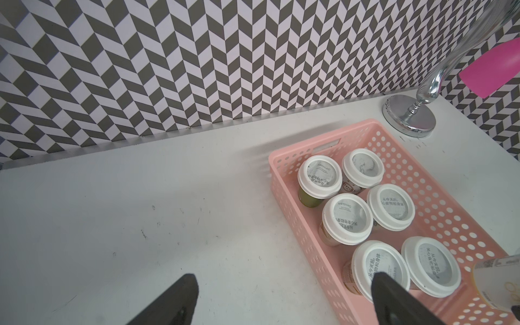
Operator: What left-right shift would put the TCP in line with the salmon-pink basket at (443, 221), in mm?
Robot: right 296 mm
Operator: Ignoring left-right and up-down, how far ahead of the fingers along the gripper's pointing direction is the salmon-pink basket at (443, 221), in mm?
Robot: around 186 mm
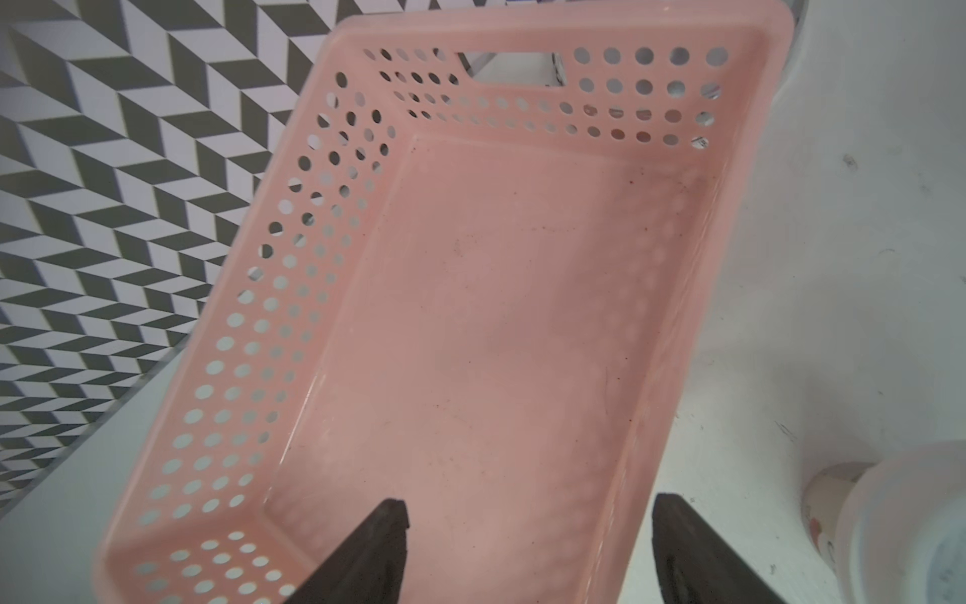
Operator: What left-right shift would put the TCP in line with the salmon-pink basket at (444, 334), in mm?
Robot: left 48 mm
Operator: Ignoring left-right and up-down, how far ahead of the fingers along the gripper's pointing direction is the salmon-pink basket at (444, 334), in mm?
Robot: around 141 mm
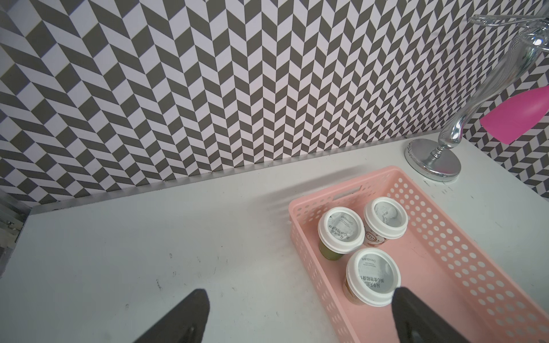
Operator: What left-right shift would put the TCP in line with the pink basket at (449, 272), in mm?
Robot: right 288 mm
Operator: Ignoring left-right and up-down, how far ahead of the fingers along the gripper's pointing direction is the yogurt tub at (342, 233), in mm?
Robot: around 173 mm
